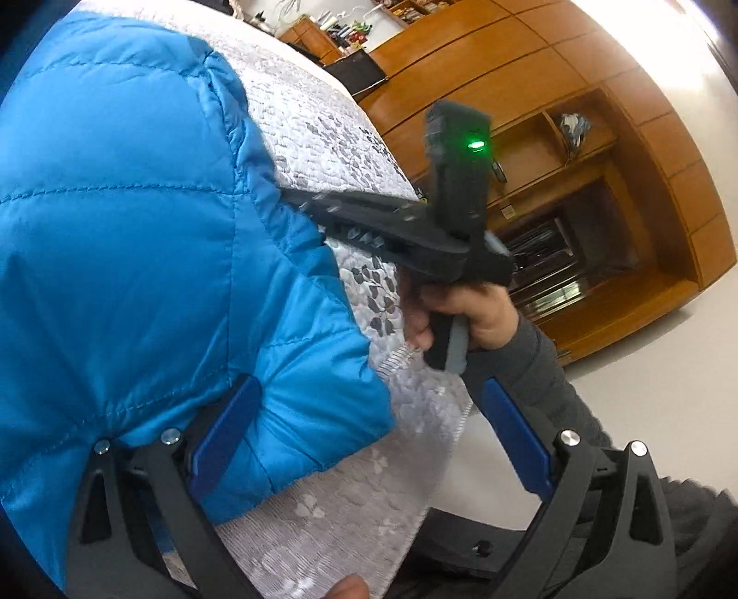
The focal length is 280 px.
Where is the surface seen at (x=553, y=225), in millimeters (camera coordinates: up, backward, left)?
(1039, -3064, -2424)

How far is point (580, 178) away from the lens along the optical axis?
58.40 inches

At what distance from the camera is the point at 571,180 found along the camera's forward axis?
1.515 m

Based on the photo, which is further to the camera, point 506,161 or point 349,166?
point 506,161

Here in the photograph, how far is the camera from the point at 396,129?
1451mm

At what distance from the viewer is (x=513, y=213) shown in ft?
5.759

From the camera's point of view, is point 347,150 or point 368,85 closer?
point 347,150

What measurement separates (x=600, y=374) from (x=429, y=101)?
5.773 feet

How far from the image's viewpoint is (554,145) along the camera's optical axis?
124.0 cm

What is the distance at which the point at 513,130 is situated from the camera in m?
1.226

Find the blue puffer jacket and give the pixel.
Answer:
[138,230]

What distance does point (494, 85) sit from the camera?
1.121 m

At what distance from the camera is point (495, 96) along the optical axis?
3.754 ft

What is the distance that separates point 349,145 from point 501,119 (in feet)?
4.213

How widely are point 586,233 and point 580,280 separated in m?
0.738

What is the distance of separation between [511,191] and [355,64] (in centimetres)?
133.6

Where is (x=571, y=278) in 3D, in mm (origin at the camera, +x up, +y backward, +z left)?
(366, -3353, -2938)

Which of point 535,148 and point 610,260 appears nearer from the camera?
point 535,148
